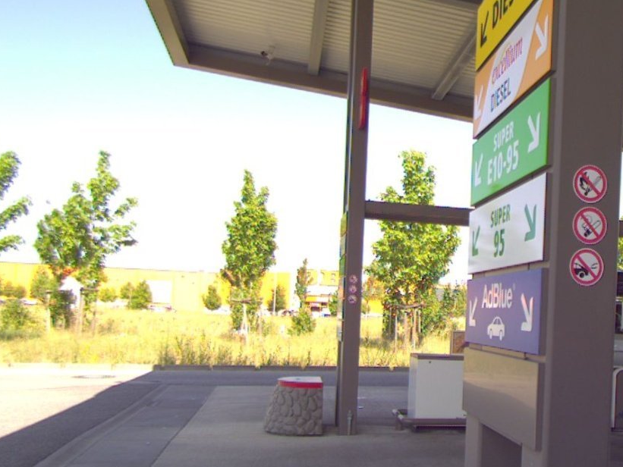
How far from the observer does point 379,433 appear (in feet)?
27.0

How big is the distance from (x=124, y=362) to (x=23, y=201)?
23.1 ft

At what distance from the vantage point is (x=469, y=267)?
2.72 meters

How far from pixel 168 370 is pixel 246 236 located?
29.0 feet

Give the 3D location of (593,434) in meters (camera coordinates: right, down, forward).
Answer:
(3.29, 2.25, 8.22)

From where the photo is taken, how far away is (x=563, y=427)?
8.83 meters

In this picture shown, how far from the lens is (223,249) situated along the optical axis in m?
30.8

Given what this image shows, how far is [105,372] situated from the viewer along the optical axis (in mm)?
15140

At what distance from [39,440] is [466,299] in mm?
6247

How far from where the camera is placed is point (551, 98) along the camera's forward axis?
1951 mm

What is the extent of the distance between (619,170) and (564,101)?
0.25 metres

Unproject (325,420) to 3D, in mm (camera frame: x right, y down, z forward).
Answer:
(172, 2183, 9041)

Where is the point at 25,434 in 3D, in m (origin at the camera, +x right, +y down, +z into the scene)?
(-2.88, 2.00, 8.09)

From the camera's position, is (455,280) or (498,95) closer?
(498,95)

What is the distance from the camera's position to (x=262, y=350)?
70.6ft

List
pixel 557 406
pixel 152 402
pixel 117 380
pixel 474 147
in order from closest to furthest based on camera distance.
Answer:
pixel 474 147 → pixel 557 406 → pixel 152 402 → pixel 117 380

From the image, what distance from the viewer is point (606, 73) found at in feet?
6.51

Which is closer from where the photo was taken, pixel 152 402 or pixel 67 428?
pixel 67 428

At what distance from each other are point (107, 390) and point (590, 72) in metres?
11.3

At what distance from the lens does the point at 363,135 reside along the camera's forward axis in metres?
9.16

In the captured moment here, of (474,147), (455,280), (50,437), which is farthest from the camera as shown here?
(50,437)

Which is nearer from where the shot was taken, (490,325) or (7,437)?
(490,325)

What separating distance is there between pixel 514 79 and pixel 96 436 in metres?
7.03
